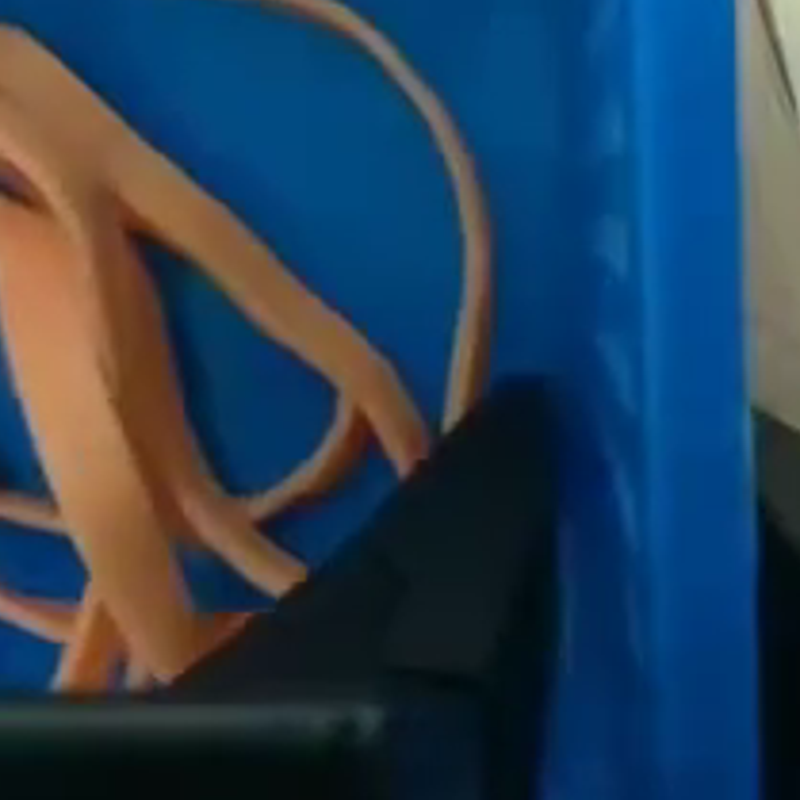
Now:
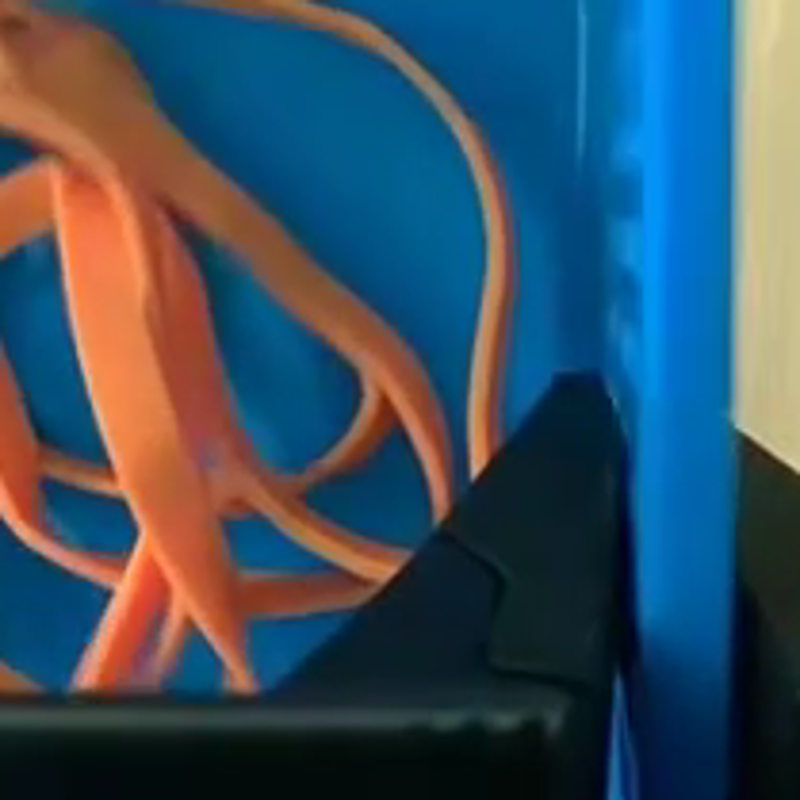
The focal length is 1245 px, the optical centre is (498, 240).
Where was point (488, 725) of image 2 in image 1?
on the gripper
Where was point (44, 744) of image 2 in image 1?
on the gripper
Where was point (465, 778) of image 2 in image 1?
on the gripper
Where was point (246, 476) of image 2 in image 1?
moved
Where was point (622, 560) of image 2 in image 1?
on the gripper
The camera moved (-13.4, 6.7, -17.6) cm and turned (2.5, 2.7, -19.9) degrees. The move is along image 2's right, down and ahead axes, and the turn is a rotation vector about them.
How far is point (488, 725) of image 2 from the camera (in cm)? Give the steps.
Match in image 1: it moves with the camera, so can't triangulate
Depth by eye ≈ 3.6 cm
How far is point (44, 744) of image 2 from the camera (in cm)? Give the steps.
Match in image 1: it moves with the camera, so can't triangulate
Depth by eye ≈ 3.5 cm
